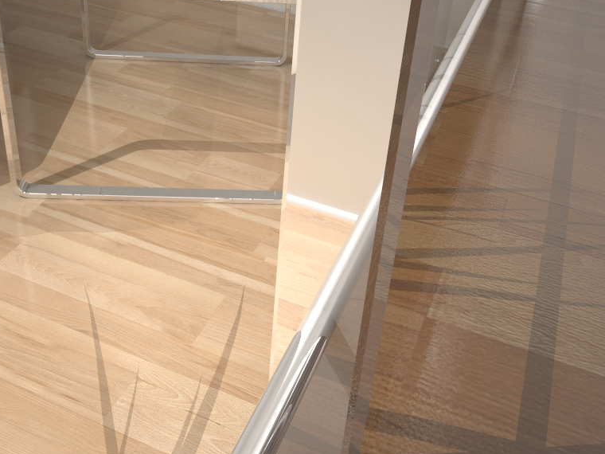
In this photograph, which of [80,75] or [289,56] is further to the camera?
[289,56]

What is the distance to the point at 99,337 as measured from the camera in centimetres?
95

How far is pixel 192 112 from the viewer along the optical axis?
1.40 metres

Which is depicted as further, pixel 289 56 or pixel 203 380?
pixel 289 56

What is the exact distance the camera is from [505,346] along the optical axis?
374 millimetres

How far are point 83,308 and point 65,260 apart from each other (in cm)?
10

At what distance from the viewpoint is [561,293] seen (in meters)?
0.41

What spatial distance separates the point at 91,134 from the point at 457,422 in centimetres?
111

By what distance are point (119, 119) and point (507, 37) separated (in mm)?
879

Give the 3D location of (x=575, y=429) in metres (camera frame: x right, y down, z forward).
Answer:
(0.12, 0.09, 0.34)

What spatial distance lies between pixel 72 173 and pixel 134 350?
41cm

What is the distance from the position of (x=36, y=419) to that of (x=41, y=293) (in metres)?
0.20

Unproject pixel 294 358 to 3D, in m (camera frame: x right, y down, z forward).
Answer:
(0.00, 0.03, 0.20)

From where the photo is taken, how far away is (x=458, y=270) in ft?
1.36

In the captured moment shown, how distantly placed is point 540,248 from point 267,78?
1.18m

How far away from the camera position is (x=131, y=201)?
1.17 meters

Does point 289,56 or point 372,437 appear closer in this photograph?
point 372,437

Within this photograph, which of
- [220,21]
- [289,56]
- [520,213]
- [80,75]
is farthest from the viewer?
[220,21]

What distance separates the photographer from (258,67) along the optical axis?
1.58 metres

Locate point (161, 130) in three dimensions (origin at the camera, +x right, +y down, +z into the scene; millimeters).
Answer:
(-272, -185, 1343)

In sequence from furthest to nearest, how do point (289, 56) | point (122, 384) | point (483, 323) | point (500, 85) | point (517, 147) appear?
point (289, 56), point (122, 384), point (500, 85), point (517, 147), point (483, 323)

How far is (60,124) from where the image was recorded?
1.33 metres

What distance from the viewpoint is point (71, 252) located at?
1.07 meters
